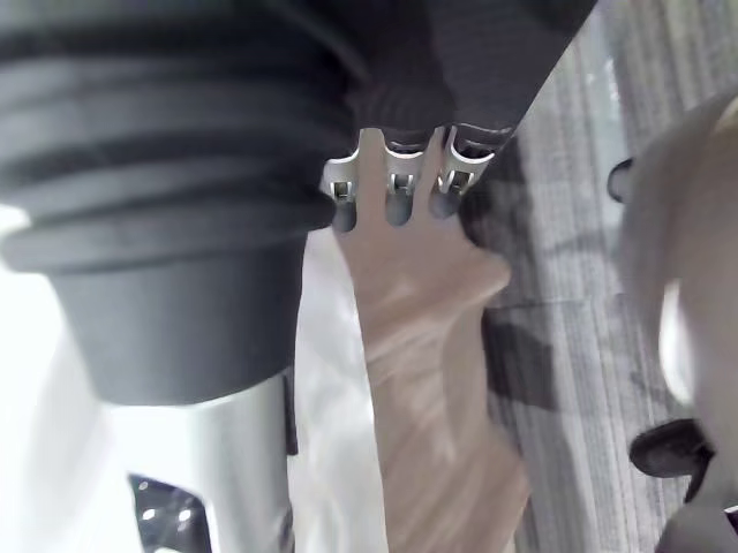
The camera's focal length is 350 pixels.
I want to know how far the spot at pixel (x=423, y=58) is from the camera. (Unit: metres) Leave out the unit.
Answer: 0.072
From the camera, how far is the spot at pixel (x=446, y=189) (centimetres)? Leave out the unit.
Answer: 15.0
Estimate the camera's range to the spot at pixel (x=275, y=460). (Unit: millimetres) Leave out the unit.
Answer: 74
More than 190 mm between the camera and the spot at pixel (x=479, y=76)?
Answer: No
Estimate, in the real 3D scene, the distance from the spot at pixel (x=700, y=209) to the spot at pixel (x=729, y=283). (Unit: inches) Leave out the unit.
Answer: 1.5
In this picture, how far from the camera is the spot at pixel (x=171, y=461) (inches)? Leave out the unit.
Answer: 2.5
